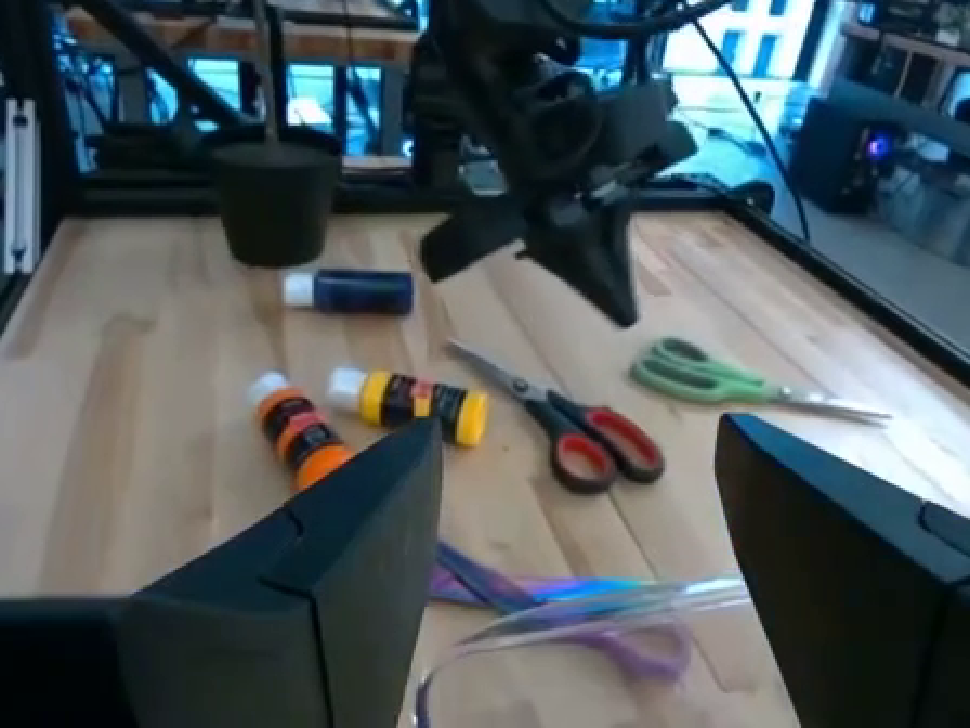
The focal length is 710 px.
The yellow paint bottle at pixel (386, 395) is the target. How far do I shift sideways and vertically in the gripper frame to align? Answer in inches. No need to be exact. 4 in to the left; 5 in down
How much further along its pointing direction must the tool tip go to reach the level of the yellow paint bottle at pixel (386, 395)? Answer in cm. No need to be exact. 30 cm
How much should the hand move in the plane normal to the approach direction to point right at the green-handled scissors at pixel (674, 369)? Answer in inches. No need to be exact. 4 in to the right; 6 in down
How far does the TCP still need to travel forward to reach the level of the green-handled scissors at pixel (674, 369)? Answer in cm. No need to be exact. 40 cm
